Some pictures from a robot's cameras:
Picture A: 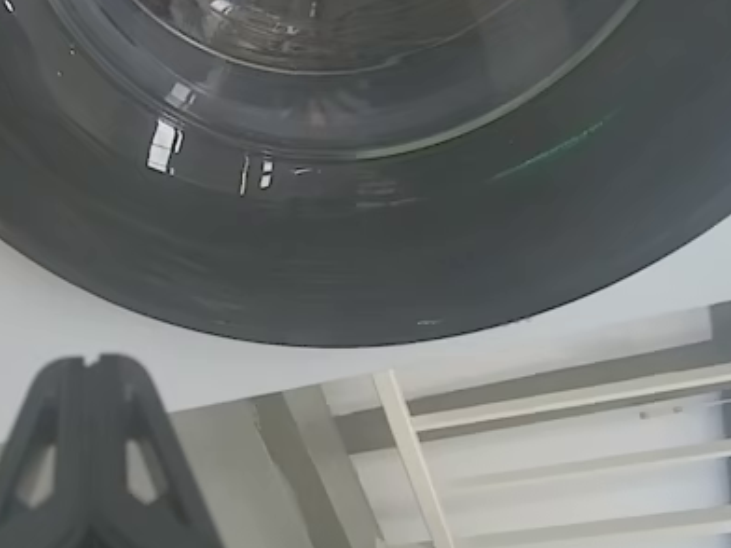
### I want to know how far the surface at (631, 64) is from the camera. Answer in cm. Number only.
43.1

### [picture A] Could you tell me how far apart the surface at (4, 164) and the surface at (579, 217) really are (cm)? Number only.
26.9

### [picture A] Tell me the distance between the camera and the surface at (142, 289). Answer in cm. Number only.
46.1

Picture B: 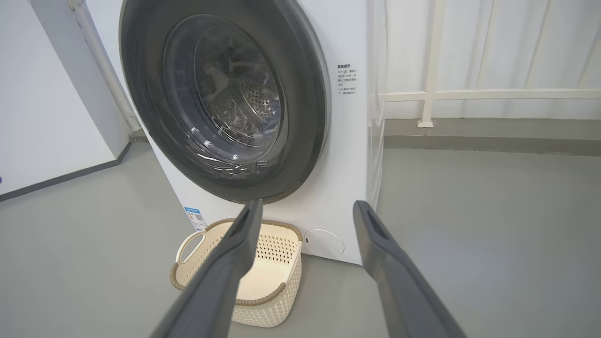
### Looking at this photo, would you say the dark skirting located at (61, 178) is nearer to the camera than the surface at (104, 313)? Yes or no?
no

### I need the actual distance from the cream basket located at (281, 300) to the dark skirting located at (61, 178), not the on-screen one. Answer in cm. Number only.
180.6

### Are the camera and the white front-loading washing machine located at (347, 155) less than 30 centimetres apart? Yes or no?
no

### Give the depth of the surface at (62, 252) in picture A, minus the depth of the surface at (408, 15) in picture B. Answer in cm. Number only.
-50.4

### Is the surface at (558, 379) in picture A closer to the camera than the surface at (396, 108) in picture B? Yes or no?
no

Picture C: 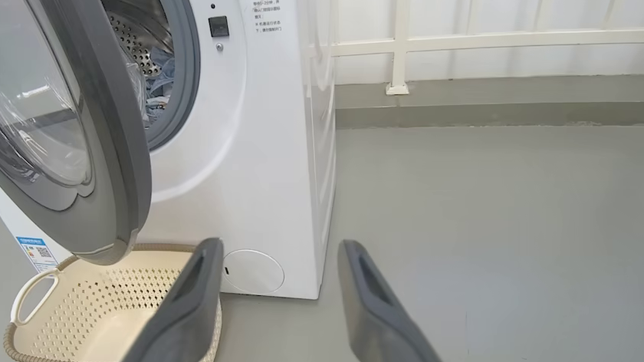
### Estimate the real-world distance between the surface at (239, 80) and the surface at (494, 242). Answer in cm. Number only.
58.6

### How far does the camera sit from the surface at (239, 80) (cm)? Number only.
45.4

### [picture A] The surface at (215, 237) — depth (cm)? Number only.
45.2

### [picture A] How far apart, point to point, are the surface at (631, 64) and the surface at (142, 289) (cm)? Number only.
24.7

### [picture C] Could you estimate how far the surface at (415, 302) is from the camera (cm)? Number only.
64.5

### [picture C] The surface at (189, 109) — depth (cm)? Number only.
48.3

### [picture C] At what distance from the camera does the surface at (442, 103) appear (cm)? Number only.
118.6

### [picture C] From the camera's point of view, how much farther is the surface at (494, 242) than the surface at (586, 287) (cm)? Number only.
11.0

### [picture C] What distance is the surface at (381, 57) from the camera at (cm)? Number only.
126.5

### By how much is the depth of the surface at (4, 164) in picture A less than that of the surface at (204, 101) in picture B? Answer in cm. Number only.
17.4

